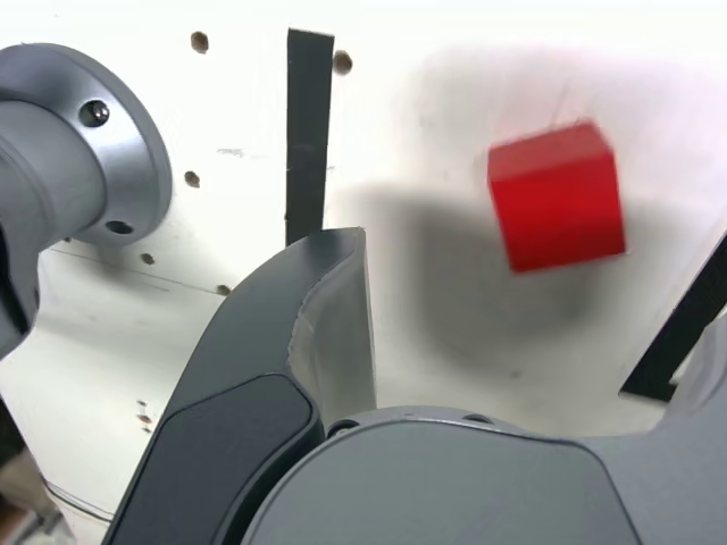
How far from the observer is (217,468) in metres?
0.062

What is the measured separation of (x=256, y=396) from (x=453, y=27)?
0.508 feet

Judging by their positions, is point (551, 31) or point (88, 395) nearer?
point (551, 31)

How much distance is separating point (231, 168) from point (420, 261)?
10.6cm

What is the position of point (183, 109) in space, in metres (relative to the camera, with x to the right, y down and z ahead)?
(-0.084, -0.078, 0.210)

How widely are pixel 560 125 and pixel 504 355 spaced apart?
124mm

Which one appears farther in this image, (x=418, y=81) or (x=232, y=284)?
(x=232, y=284)

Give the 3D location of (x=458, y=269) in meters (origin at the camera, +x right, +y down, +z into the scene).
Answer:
(0.049, -0.002, 0.220)

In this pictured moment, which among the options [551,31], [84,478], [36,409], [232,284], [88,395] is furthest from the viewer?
[84,478]

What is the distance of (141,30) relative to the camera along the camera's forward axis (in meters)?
0.195

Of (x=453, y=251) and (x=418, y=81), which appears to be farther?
(x=453, y=251)

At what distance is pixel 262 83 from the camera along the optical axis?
19.4cm

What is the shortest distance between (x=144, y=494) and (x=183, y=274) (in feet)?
0.733

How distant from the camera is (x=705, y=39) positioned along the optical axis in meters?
0.149

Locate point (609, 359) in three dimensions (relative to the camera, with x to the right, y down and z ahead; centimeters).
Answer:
(12.8, 4.4, 22.6)

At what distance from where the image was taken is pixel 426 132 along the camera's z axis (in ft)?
0.617

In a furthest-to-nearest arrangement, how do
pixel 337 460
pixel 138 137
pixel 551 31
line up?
pixel 138 137
pixel 551 31
pixel 337 460

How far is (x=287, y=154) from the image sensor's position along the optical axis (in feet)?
0.687

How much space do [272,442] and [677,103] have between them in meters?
0.182

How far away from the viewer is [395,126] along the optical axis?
7.48 inches

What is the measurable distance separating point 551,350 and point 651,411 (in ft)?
0.219

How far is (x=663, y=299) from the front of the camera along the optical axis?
20.1cm

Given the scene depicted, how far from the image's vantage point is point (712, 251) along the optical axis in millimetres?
185
